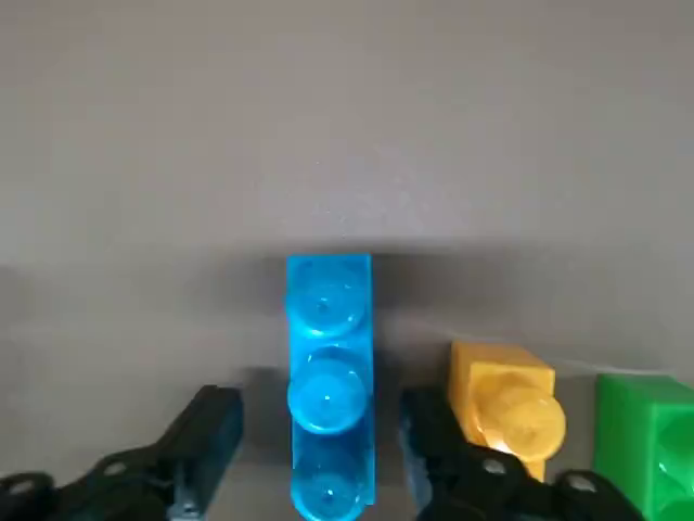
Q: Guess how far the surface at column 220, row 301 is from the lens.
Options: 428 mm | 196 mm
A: 196 mm
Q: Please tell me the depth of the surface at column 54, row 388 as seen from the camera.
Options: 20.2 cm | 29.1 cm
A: 20.2 cm
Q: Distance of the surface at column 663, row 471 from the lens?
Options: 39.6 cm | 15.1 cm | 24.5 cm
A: 15.1 cm
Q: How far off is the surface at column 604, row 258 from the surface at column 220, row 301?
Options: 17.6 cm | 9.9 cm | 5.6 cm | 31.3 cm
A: 17.6 cm
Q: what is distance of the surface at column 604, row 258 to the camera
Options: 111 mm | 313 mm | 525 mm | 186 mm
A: 186 mm
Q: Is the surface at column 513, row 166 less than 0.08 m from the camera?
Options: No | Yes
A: No
